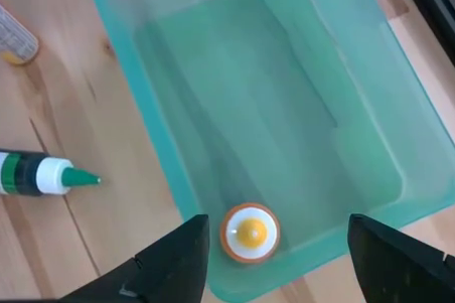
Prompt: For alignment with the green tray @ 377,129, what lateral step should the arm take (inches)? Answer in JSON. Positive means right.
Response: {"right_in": 3.7}

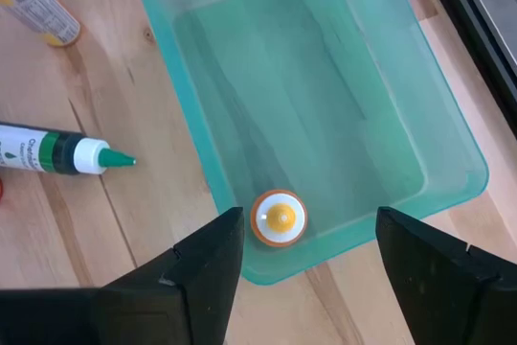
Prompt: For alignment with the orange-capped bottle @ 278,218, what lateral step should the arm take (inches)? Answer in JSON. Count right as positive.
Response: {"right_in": -0.6}

